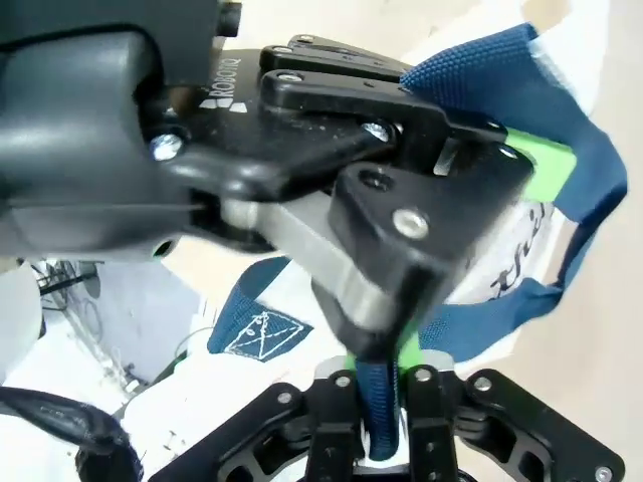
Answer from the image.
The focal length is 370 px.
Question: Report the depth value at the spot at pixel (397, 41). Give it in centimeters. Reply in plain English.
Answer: Along the camera's viewing axis, the spot at pixel (397, 41) is 32.4 cm out.

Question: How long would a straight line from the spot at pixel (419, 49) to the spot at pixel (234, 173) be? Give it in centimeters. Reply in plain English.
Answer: The estimated distance from the spot at pixel (234, 173) to the spot at pixel (419, 49) is 33.0 cm.

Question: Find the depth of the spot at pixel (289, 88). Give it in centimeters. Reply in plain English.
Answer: The spot at pixel (289, 88) lies at roughly 7.8 cm from the camera.

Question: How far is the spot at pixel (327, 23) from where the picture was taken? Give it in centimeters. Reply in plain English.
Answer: The range from the camera to the spot at pixel (327, 23) is 36.1 cm.

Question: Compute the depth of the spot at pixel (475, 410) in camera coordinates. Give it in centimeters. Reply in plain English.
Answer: Relative to the camera, the spot at pixel (475, 410) sits at a depth of 8.9 cm.

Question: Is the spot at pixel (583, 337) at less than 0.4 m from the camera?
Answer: yes

